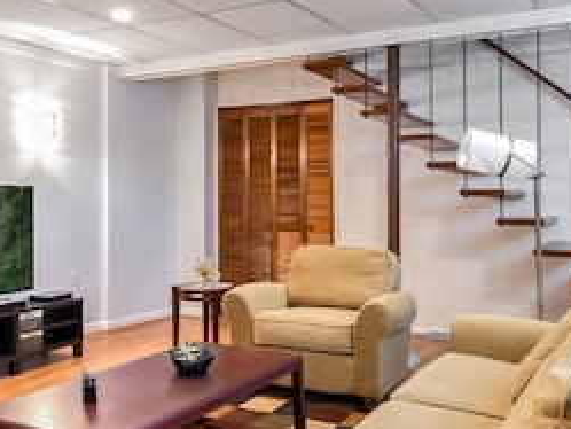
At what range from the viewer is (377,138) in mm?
6312

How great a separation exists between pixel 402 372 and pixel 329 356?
0.55 meters

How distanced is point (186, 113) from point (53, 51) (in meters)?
1.88

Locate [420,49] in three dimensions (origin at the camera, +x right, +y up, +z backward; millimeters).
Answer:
(1182, 1471, -6070)

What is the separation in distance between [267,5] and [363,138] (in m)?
2.24

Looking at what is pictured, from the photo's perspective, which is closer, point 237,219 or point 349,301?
point 349,301

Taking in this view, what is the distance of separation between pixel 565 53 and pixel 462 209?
1492mm

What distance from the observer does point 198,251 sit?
280 inches

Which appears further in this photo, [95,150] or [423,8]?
[95,150]

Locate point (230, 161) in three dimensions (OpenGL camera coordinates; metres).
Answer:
(-0.61, 0.56, -7.09)

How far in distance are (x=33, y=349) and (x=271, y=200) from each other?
117 inches

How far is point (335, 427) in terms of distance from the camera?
136 inches

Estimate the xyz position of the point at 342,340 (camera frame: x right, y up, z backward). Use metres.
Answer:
(0.32, -0.73, -3.84)

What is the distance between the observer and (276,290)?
14.8 ft

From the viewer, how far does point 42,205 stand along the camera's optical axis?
5445 millimetres

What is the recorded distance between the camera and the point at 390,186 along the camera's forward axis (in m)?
5.12

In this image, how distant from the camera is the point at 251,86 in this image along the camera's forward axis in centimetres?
695

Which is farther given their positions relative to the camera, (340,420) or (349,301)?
(349,301)

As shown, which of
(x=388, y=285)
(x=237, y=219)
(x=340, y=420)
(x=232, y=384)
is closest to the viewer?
(x=232, y=384)

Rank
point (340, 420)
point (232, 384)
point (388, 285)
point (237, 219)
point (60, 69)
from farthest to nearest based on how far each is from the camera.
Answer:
point (237, 219) > point (60, 69) > point (388, 285) > point (340, 420) > point (232, 384)

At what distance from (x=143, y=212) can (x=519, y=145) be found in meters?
3.59

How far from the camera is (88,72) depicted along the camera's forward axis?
595 centimetres

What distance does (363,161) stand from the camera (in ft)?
20.9
